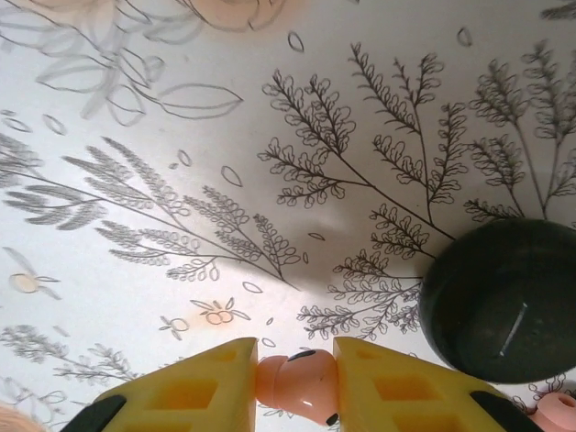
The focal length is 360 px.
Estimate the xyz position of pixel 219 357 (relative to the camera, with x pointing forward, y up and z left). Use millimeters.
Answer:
(80, -31, 15)

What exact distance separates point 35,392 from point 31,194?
0.090 m

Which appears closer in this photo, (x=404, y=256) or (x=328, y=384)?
(x=328, y=384)

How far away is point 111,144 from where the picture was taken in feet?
0.312

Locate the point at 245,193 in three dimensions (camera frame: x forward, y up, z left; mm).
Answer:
(99, 6, 12)

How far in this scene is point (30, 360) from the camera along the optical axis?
13.4 cm

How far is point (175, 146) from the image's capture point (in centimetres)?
9.4

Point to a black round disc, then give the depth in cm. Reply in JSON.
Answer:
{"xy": [504, 300], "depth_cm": 8.5}

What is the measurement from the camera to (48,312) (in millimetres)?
123

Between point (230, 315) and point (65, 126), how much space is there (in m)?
0.073

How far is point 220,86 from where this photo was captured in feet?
0.285

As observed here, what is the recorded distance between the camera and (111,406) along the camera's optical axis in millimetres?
60

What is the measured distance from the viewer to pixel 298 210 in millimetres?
100

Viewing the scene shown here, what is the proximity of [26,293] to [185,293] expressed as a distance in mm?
55

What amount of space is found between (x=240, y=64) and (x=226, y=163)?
2.5cm

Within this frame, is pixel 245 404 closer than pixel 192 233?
Yes

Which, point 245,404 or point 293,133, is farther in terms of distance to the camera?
point 293,133

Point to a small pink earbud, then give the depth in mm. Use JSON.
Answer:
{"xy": [303, 382], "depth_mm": 84}

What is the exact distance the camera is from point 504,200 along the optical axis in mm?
95
